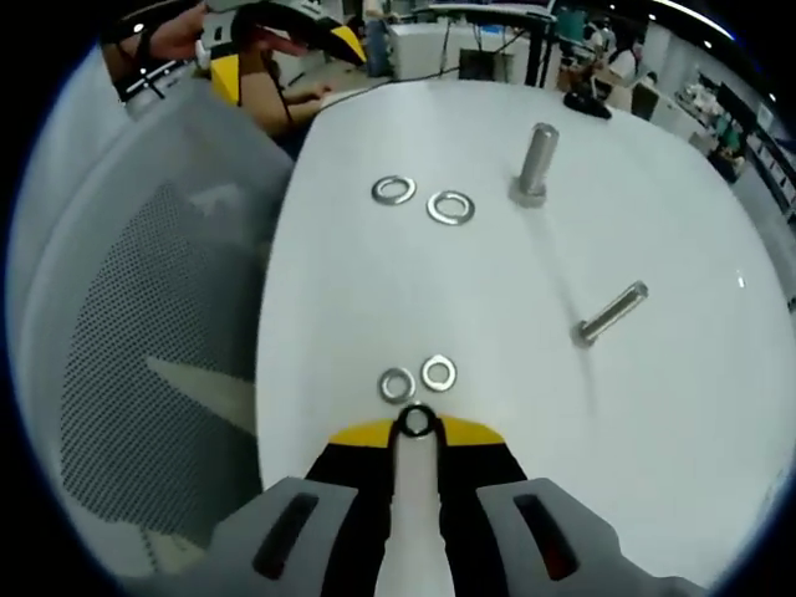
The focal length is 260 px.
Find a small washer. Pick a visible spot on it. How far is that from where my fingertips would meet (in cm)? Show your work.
Where the fingertips would meet: at (414, 424), depth: about 12.5 cm
Small washer: at (438, 386), depth: about 13.1 cm
Ahead = object depth - fingertip depth = 13.1 - 12.5 = 0.6 cm
Right of the fingertips: about 1.2 cm
Down from the fingertips: about -1.9 cm
Distance = sqrt(ahead^2 + right^2 + down^2) = sqrt(0.6^2 + 1.2^2 + (-1.9)^2) = 2.3 cm
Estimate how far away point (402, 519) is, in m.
0.101
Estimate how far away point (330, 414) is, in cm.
12.9
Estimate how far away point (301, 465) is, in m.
0.116
